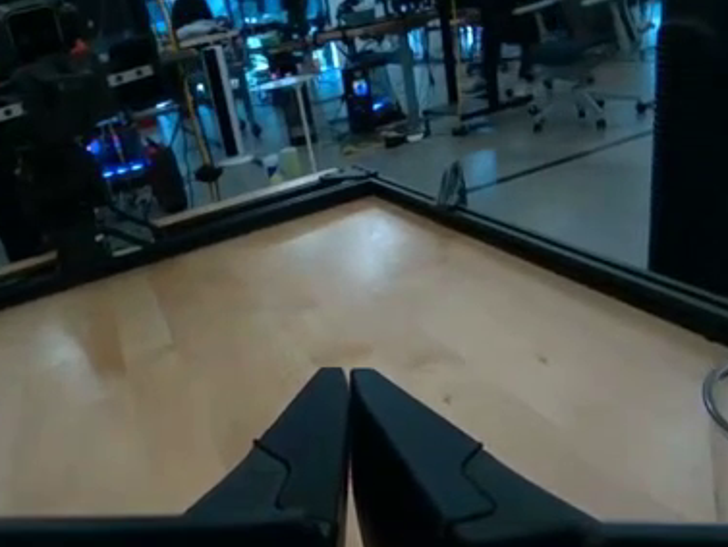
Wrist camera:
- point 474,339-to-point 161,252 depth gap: 26.6 centimetres
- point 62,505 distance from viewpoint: 34.5 centimetres
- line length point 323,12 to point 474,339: 490.6 centimetres
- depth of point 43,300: 65.7 centimetres
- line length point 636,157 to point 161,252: 324.8 centimetres
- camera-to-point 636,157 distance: 345.9 centimetres
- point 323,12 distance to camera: 488.0 centimetres
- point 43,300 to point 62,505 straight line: 37.6 centimetres
